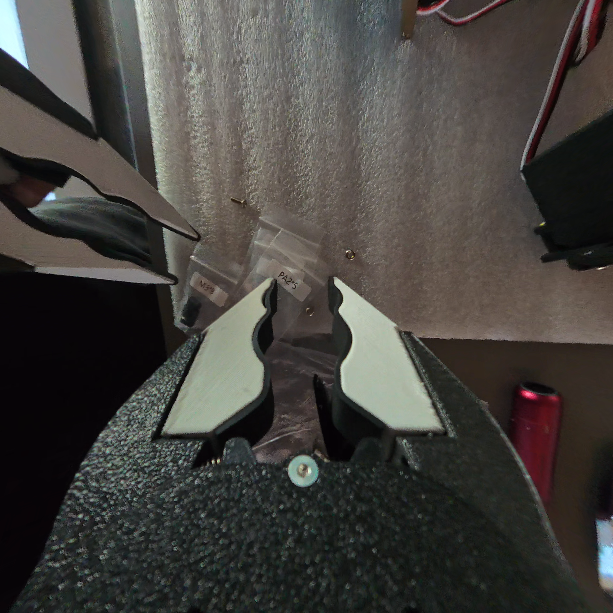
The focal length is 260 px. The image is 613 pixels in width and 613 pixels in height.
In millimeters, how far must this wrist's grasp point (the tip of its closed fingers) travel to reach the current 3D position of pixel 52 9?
2096

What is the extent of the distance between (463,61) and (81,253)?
0.211 meters

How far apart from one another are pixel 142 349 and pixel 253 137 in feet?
0.564

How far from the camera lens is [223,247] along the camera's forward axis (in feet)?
0.557

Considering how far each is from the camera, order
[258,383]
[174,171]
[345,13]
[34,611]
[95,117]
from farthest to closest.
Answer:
[95,117]
[174,171]
[345,13]
[258,383]
[34,611]

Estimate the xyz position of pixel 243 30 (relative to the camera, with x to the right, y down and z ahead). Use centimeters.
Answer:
(-3.5, -15.4, 14.3)

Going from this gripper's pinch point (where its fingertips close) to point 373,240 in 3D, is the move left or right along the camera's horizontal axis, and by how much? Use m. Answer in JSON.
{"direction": "right", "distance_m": 0.038}

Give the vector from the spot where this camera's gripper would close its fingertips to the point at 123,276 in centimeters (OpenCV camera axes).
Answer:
(-10.6, -0.2, -0.2)

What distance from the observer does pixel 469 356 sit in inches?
5.70

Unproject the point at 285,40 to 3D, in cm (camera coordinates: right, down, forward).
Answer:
(-1.1, -14.4, 13.9)

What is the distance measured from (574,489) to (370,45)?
0.262m

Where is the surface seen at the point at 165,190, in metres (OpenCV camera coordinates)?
(-0.095, -0.078, 0.174)

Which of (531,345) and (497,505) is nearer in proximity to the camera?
(497,505)

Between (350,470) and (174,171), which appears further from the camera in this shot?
(174,171)

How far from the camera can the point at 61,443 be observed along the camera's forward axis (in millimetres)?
170

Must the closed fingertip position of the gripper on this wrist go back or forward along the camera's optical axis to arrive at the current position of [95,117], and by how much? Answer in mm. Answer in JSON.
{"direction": "forward", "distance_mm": 1163}

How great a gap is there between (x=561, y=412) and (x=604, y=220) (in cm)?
9.0

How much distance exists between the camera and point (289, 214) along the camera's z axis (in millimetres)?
154

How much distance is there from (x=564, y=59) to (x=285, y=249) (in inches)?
5.47

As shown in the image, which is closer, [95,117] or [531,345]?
[531,345]

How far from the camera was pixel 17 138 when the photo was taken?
0.376 feet

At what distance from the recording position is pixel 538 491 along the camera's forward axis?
133 millimetres

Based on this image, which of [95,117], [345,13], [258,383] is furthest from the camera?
[95,117]

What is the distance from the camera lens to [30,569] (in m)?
0.153

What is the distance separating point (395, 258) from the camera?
0.472 feet

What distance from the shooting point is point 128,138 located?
1.330m

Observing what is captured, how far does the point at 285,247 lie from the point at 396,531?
13.9cm
